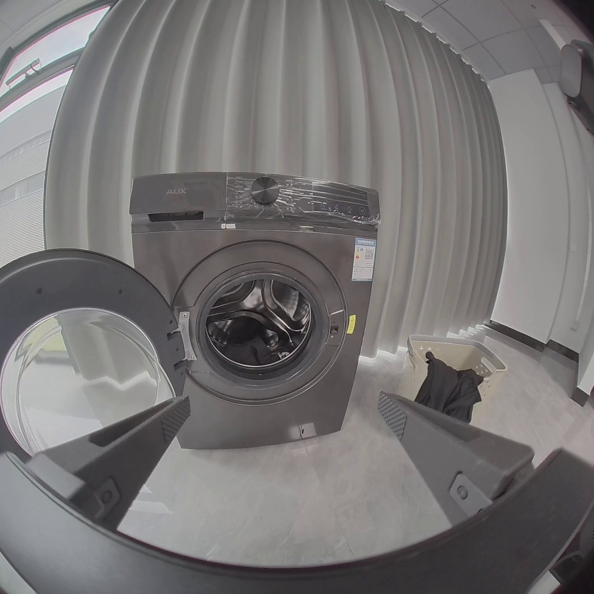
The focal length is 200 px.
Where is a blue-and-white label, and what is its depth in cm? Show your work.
Location: (363, 263)
Opposite edges: (362, 281), (366, 238)
Span in the image = √((366 − 362)² + (281 − 238)²) = 43 px
Actual span ≈ 11.0 cm
Distance from the camera = focal length × actual span / span in the image = 200 × 11.0 / 43 = 51.2 cm
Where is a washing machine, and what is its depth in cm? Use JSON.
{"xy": [263, 265], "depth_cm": 44.9}
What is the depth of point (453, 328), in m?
1.40
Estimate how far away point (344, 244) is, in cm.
46.3
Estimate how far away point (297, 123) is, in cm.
74.5
